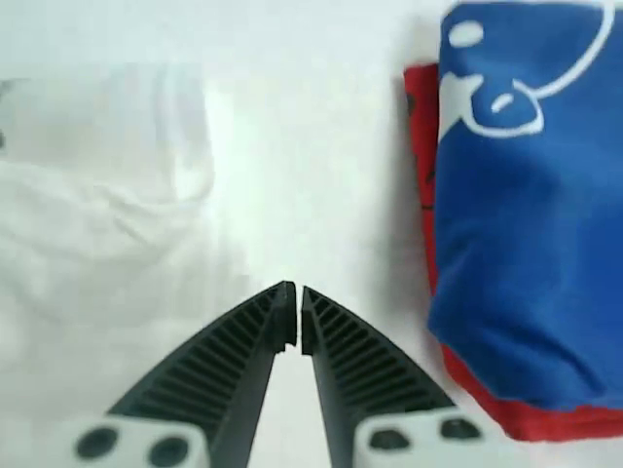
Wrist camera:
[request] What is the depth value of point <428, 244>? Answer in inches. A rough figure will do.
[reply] roughly 7 inches
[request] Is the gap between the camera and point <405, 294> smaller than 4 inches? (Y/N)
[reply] N
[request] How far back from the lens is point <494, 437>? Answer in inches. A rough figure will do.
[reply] roughly 3 inches
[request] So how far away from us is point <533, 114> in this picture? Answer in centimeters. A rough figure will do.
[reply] roughly 15 centimeters
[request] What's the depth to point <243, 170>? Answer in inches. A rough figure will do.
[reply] roughly 7 inches
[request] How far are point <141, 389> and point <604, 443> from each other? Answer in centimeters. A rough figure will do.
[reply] roughly 18 centimeters
